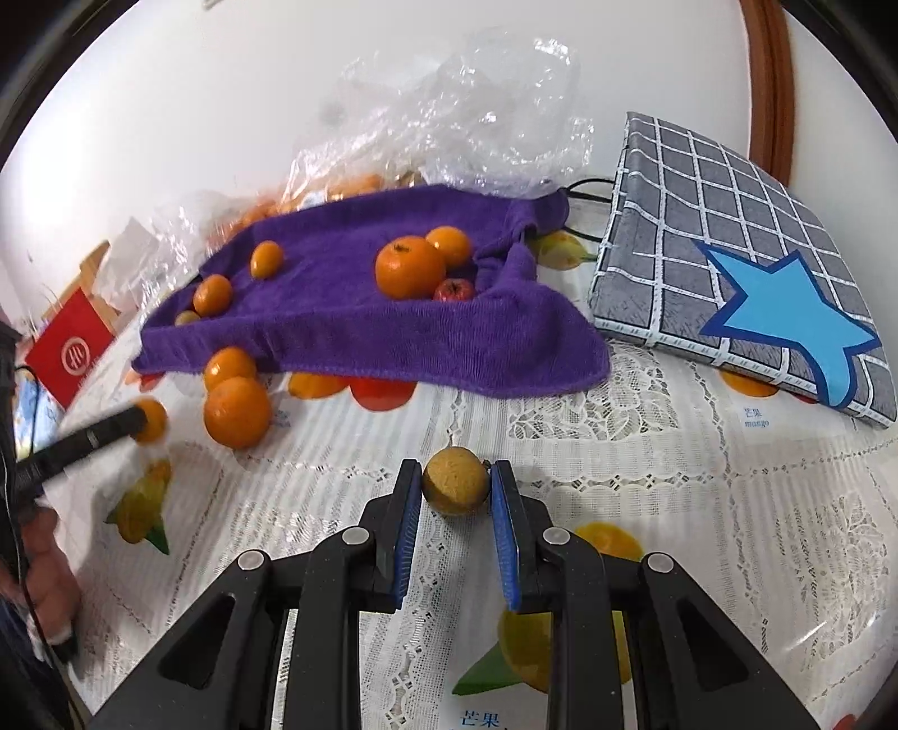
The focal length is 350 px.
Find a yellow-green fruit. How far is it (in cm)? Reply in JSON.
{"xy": [456, 480], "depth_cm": 11.1}
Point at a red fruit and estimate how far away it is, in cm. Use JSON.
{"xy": [453, 290], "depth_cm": 18.5}
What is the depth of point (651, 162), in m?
0.222
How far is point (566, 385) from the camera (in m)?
0.153
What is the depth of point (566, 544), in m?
0.074
